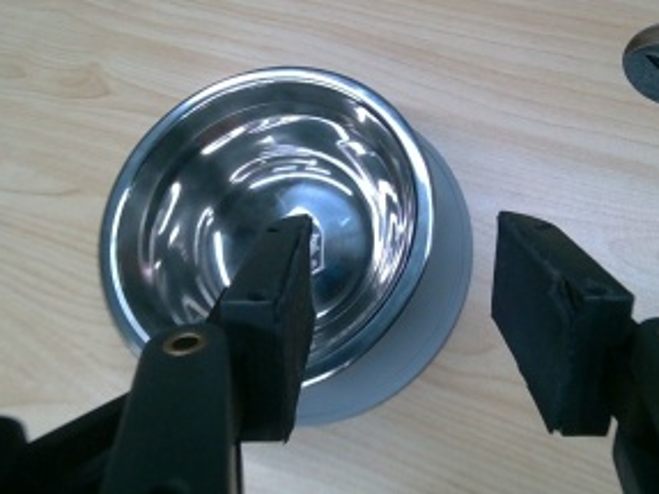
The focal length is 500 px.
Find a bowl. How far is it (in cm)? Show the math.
Position in the image: (285, 143)
Edge pixels: (117, 177), (468, 280)
Apparent size = √((468 - 117)² + (280 - 177)²) = 366 px
True size ≈ 15.7 cm
Depth = focal length × true size / apparent size = 500 × 15.7 / 366 = 21.4 cm
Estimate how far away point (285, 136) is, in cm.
23.1
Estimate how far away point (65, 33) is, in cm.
32.3
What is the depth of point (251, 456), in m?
0.213
